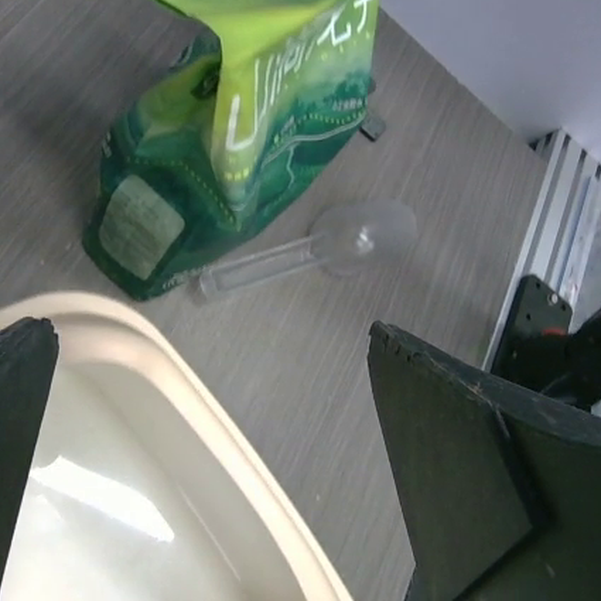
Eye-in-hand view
How distant is the scoop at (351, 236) from the gripper fingertips, in centimetres? Format: JSON -> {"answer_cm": 36.4}
What left-right shift would put the TCP in line with the bag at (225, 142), in centimetres? Format: JSON Use signs: + is right. -> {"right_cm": 0.6}
Quick one: depth of the bag, in centimetres? Format: JSON -> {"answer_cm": 25.0}
